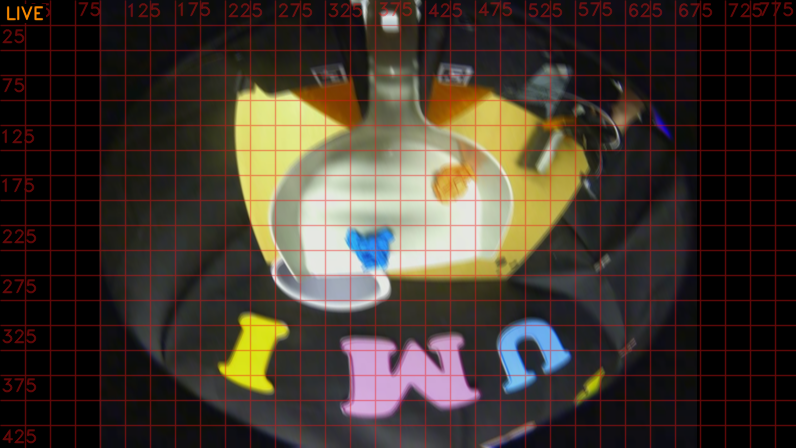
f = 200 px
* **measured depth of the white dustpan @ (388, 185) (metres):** 0.165
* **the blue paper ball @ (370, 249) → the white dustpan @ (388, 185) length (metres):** 0.064
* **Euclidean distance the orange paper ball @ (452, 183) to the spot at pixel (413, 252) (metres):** 0.083
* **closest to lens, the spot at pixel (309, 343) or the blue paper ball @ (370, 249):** blue paper ball @ (370, 249)
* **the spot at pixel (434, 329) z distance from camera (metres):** 0.384
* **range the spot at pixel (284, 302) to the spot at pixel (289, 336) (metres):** 0.107
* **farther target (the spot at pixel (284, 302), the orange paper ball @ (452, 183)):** spot at pixel (284, 302)
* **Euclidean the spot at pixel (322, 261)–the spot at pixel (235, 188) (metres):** 0.393
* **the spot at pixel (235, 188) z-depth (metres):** 0.356
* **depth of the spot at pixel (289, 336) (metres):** 0.283
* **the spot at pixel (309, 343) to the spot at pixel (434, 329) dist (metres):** 0.266
